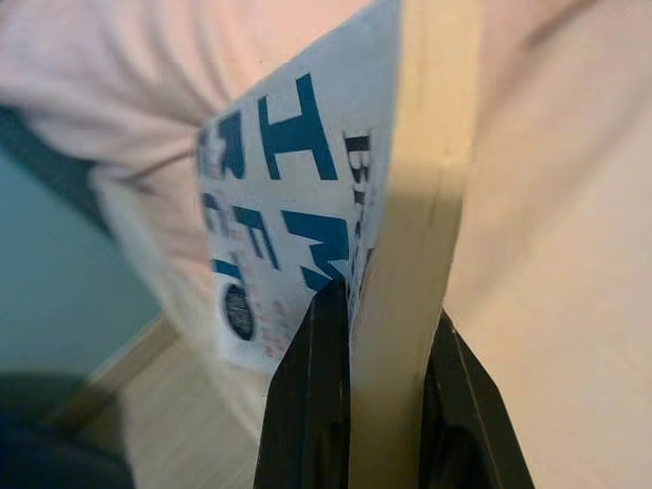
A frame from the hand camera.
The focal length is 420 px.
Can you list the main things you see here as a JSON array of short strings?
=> ["book", "black gripper jaws", "pale pink fabric", "blue-green surface", "light floor"]
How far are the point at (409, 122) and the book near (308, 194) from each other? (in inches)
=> About 1.9 inches.
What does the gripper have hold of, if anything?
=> The gripper is holding a thick book between its black jaws.
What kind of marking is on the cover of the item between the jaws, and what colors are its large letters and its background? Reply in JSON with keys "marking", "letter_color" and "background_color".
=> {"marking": "large printed capital letters", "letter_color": "blue", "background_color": "white"}
